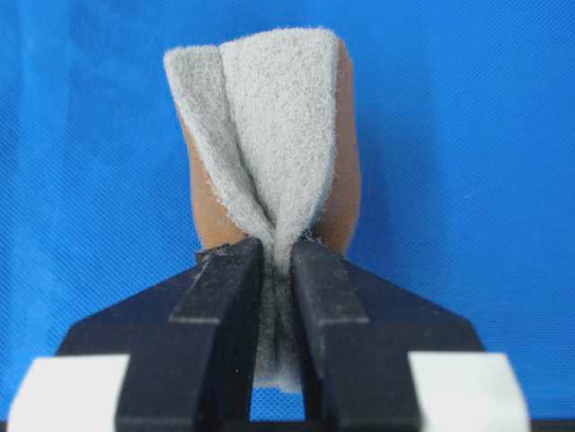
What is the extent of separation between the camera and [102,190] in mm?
216

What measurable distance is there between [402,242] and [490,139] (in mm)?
53

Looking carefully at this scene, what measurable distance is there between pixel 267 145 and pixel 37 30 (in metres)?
0.132

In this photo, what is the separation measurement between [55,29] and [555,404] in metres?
0.232

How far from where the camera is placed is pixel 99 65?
22.9 centimetres

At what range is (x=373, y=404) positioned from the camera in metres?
0.067

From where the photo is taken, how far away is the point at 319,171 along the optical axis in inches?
6.09

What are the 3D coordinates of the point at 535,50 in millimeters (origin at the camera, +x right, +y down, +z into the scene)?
(98, -68, 228)

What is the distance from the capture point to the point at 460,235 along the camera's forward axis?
20.9 cm

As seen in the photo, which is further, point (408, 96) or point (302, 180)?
point (408, 96)

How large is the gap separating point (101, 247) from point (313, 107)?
0.099 meters

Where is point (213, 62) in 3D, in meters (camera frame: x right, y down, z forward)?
(-0.020, -0.045, 0.163)

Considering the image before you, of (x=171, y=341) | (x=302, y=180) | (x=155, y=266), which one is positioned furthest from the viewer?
(x=155, y=266)

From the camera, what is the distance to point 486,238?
20.9 centimetres

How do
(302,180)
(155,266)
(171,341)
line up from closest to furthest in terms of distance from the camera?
1. (171,341)
2. (302,180)
3. (155,266)

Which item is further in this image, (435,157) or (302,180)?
(435,157)

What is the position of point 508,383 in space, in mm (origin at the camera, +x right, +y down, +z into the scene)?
(27, 19, 70)

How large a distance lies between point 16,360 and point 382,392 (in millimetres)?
170

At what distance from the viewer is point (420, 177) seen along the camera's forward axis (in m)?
0.215

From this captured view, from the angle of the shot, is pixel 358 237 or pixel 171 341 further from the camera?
pixel 358 237

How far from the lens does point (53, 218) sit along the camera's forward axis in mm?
213

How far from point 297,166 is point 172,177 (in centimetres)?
7.6

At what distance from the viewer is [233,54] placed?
0.164m
